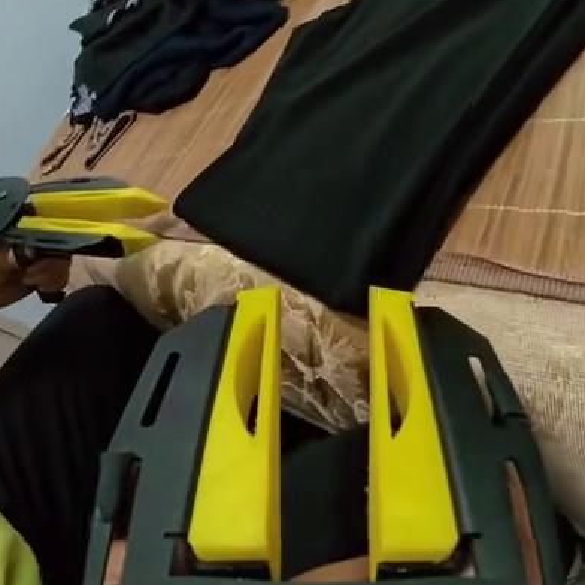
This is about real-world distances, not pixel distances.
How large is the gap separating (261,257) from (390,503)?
20.6cm

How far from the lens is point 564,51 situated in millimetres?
190

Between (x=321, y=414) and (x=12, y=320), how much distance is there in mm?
1766

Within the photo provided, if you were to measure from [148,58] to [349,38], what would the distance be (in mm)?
398

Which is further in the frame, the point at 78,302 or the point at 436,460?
the point at 78,302

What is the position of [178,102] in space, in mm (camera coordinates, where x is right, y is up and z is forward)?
(-163, 267, 547)

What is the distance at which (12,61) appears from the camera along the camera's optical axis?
135.4 centimetres

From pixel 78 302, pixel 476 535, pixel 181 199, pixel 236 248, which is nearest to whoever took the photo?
pixel 476 535

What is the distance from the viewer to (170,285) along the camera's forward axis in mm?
343

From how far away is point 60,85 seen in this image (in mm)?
1524

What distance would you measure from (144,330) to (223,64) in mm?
357

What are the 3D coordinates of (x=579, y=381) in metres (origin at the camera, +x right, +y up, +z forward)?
(0.106, -0.032, 0.130)

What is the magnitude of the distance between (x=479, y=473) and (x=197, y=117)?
50.2cm

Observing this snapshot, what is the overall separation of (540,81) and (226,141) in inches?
11.18

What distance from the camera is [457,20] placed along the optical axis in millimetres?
256

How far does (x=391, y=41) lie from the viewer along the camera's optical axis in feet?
0.931

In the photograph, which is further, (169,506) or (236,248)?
(236,248)

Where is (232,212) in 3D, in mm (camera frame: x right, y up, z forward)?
(-44, 58, 301)

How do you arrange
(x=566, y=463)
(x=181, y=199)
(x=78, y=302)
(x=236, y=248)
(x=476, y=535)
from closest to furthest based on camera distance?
(x=476, y=535), (x=566, y=463), (x=236, y=248), (x=181, y=199), (x=78, y=302)

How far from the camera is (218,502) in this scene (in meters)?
0.065

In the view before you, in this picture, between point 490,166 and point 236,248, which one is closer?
point 490,166

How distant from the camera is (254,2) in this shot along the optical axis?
20.81 inches

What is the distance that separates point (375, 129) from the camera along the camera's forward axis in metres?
0.247
